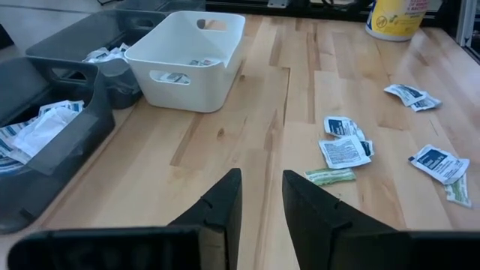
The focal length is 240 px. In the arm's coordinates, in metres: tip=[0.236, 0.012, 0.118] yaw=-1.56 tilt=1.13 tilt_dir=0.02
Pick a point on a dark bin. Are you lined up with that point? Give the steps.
Dark bin: at (32, 87)
Going straight down, the gripper lands: below the picture
Offset right in the picture ≈ -0.306 m
Offset up in the picture ≈ 0.222 m
Picture right, in the arm's axes = (cos(yaw), sin(yaw)) = (cos(-1.56), sin(-1.56)) = (0.011, -1.000)
Picture up, in the arm's axes = (-sin(yaw), cos(yaw)) = (1.000, 0.011)
Move = offset right · picture right + offset up · picture up = -0.306 · (0.011, -1.000) + 0.222 · (1.000, 0.011) = (0.219, 0.308) m
Goal = tip + move = (0.236, 0.012) + (0.219, 0.308) = (0.455, 0.320) m
Distance to move = √(0.219² + 0.308²) = 0.378 m
Lined up (within 0.02 m)? 0.378 ≥ 0.02, so no
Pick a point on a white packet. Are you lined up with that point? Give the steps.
White packet: at (433, 160)
Going straight down, the gripper lands: below the picture
Offset right in the picture ≈ 0.222 m
Offset up in the picture ≈ 0.125 m
Picture right, in the arm's axes = (cos(yaw), sin(yaw)) = (cos(-1.56), sin(-1.56)) = (0.011, -1.000)
Picture up, in the arm's axes = (-sin(yaw), cos(yaw)) = (1.000, 0.011)
Move = offset right · picture right + offset up · picture up = 0.222 · (0.011, -1.000) + 0.125 · (1.000, 0.011) = (0.127, -0.221) m
Goal = tip + move = (0.236, 0.012) + (0.127, -0.221) = (0.363, -0.209) m
Distance to move = √(0.127² + (-0.221)²) = 0.255 m
Lined up (within 0.02 m)? 0.255 ≥ 0.02, so no
